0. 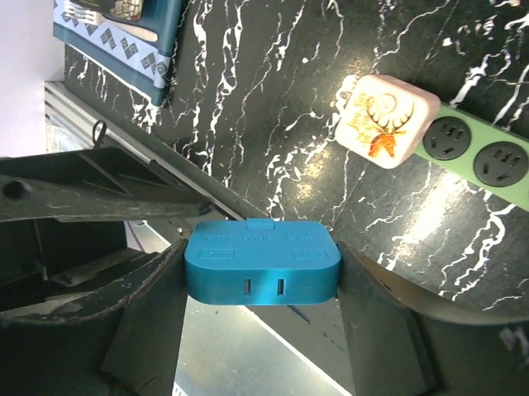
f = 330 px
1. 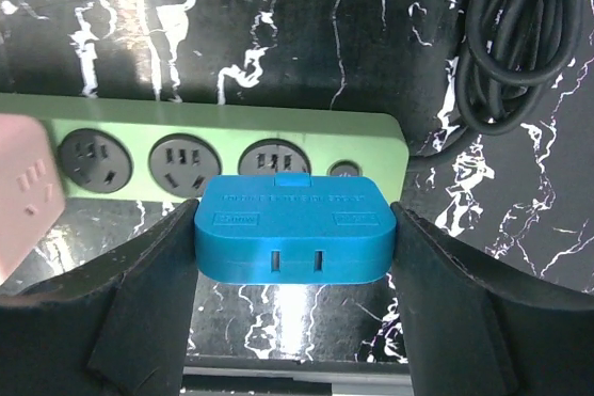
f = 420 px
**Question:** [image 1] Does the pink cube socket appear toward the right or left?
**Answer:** left

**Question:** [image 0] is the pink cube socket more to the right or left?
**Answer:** right

